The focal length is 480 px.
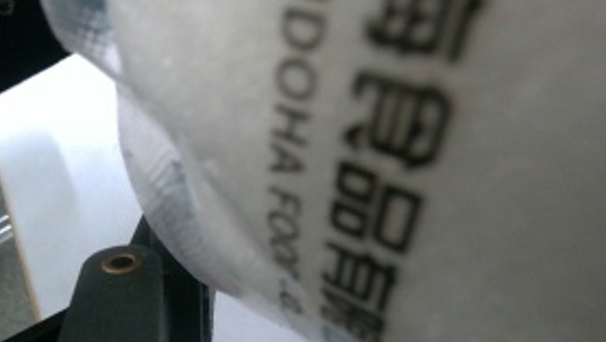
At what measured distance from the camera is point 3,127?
311mm

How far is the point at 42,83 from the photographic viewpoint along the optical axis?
1.092 ft

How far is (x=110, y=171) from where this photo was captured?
27.1 centimetres

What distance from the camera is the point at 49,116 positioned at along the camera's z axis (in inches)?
12.18

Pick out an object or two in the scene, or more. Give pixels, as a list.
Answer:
- pouch (441,120)

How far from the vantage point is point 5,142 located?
0.302m

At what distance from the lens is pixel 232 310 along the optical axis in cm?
20.8

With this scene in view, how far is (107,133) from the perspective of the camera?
29.0 cm

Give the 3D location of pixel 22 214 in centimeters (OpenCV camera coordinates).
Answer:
(-16.4, 2.6, 26.1)

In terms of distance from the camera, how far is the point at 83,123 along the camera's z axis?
0.982 ft
